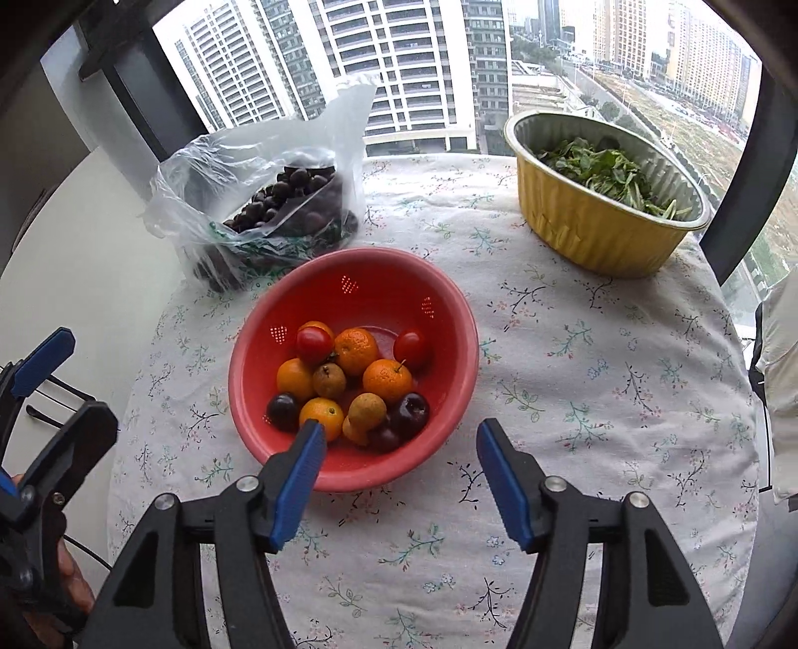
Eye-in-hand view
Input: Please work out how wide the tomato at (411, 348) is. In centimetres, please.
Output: 3.1 cm
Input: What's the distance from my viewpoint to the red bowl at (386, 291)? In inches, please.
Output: 10.5 in
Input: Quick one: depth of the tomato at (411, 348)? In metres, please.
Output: 0.239 m
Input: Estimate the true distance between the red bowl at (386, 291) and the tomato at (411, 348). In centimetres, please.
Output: 6.1 cm
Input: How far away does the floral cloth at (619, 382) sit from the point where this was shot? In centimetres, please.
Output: 21.6 cm
